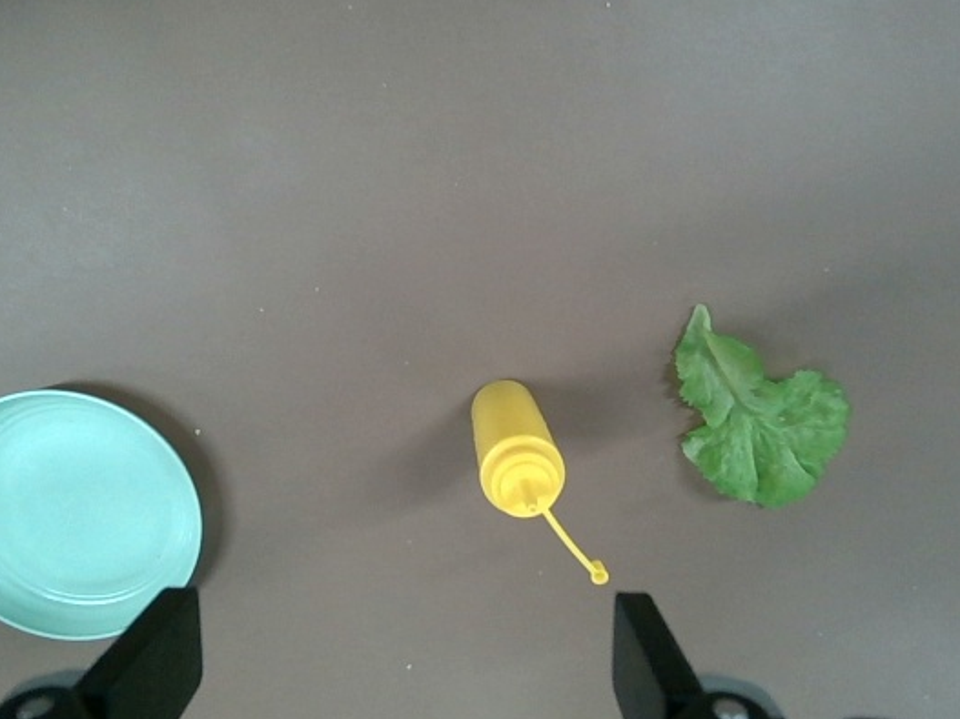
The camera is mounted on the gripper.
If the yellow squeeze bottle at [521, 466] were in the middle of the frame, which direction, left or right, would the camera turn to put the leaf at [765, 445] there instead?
Right.
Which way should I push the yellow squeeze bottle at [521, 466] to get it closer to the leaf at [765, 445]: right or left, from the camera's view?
Right.
